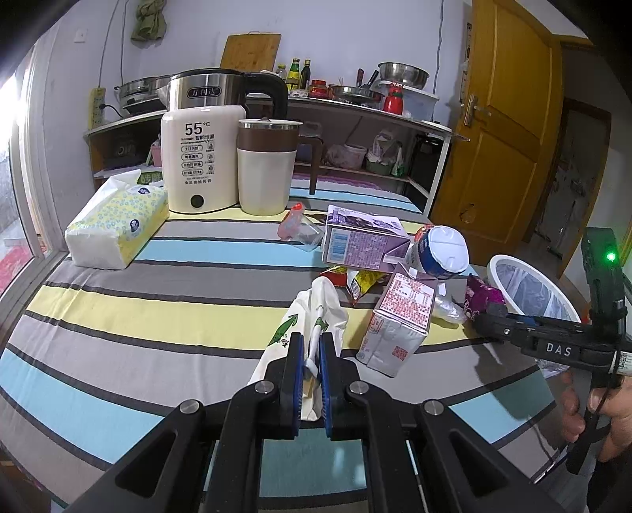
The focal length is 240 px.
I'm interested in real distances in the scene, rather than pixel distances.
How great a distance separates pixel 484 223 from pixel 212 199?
57.89 inches

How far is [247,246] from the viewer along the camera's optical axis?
0.888 ft

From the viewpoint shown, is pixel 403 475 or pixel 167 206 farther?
pixel 167 206

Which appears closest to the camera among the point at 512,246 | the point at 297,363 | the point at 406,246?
the point at 297,363

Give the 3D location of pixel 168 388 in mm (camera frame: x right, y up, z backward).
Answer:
(-96, -76, -129)

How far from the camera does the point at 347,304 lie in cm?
21.7

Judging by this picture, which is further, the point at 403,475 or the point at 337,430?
the point at 337,430

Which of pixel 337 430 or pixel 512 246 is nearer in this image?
pixel 337 430

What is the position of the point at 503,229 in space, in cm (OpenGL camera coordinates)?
(123.0, 29.9, -118.5)

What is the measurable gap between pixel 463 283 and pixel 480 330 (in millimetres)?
109

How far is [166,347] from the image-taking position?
15.3cm

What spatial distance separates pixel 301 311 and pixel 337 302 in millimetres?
21

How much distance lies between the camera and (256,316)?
0.192 m

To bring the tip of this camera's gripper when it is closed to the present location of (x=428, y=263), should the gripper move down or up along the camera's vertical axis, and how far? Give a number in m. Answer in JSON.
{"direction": "up", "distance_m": 0.045}

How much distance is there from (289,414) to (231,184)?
0.336 m

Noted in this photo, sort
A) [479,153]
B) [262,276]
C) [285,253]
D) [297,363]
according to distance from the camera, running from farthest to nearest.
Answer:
[479,153], [285,253], [262,276], [297,363]

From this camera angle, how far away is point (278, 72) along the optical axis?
948 mm

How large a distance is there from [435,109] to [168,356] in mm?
1634

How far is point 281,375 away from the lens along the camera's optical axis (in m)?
0.086

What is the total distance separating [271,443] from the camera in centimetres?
11.5

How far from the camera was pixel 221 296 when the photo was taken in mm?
204

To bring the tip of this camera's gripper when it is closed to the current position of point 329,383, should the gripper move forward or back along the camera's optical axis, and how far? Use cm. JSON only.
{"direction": "back", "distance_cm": 5.2}

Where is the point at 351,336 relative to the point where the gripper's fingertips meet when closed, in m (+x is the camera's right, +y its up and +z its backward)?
(0.031, -0.014, -0.057)

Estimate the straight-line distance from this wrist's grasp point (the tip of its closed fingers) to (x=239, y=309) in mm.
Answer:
89

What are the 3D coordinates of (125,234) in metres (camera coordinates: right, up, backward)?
(-0.197, 0.043, -0.197)

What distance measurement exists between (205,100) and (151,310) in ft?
0.906

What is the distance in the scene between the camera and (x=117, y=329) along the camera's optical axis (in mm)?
152
